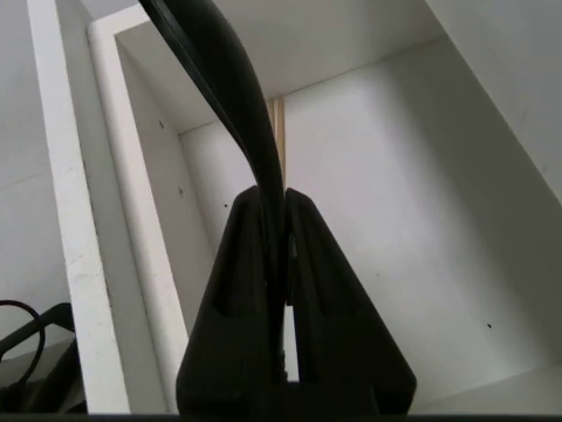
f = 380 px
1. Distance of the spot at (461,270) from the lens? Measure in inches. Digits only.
12.0
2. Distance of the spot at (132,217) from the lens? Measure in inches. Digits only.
7.8
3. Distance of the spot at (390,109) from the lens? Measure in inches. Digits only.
13.9
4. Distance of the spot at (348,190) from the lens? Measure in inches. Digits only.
13.2
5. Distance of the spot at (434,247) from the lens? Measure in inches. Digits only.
12.3
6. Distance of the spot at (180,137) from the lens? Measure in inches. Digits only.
14.5
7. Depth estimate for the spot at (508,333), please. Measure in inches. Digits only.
11.4
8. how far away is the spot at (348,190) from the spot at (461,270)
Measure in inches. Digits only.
4.2
